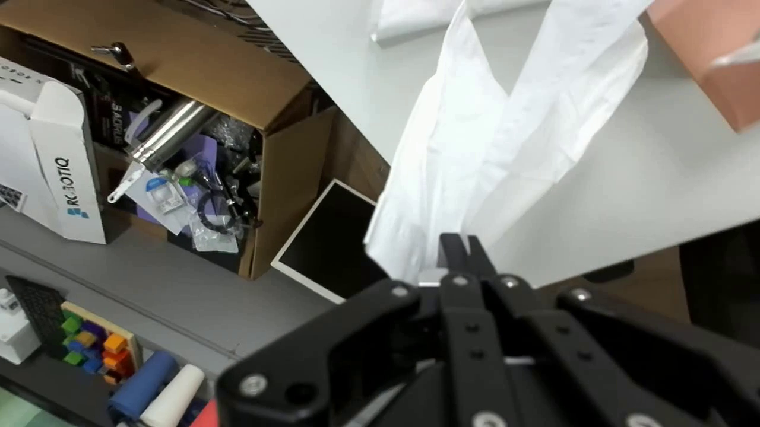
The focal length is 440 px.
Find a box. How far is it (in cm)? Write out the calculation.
Location: (48, 177)
Edge pixels: (33, 71), (55, 231)
Apparent span = √((55 - 33)² + (231 - 71)²) = 162 px
Real span ≈ 44.7 cm
Depth = focal length × real span / apparent span = 440 × 44.7 / 162 = 121.4 cm
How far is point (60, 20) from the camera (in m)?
1.032
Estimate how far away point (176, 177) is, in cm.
116.5
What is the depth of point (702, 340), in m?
0.101
